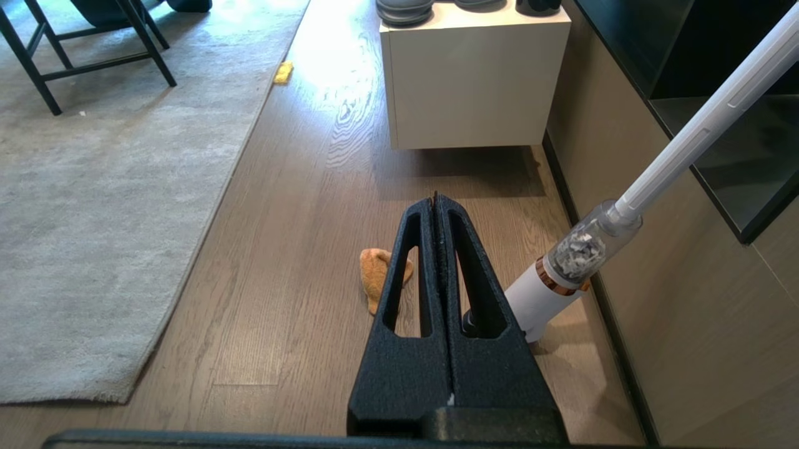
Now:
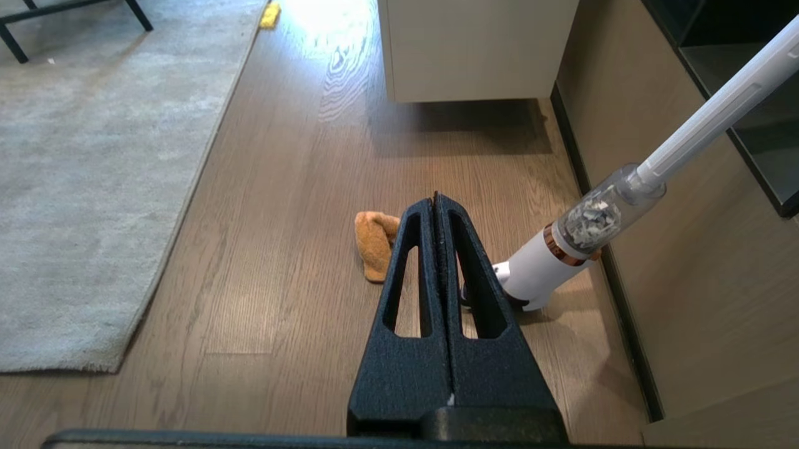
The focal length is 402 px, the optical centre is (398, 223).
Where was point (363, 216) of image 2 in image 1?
[368, 252]
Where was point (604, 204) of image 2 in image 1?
[588, 236]
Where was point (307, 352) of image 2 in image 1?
[312, 383]
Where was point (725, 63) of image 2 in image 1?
[689, 113]
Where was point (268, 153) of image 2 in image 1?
[278, 196]
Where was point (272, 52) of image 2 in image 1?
[285, 104]
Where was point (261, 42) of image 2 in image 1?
[274, 95]
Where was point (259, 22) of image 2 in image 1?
[274, 79]
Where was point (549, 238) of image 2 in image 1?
[541, 270]
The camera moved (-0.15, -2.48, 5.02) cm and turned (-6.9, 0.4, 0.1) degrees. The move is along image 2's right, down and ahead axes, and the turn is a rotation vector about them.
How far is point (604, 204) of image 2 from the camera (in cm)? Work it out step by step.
Same point in image 1: (588, 236)
Lens distortion: small
Without the rotation = (588, 236) rotated by (6.9, -0.4, -0.1) degrees = (585, 187)
Parallax in x = 585 - 604 = -19 px
Pixels from centre = 585 - 398 = 187 px
Depth = (focal length * move right - pixels from centre * move ahead) / parallax = (402 * (-0.15) - 187 * 5.02) / (-19) = (-60.3 - 938.74) / (-19) = -999.04 / (-19) = 52.6 cm
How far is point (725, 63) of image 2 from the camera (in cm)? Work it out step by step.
Same point in image 1: (689, 113)
Lens distortion: too large to triangulate
Depth by eye ~ 52.0 cm
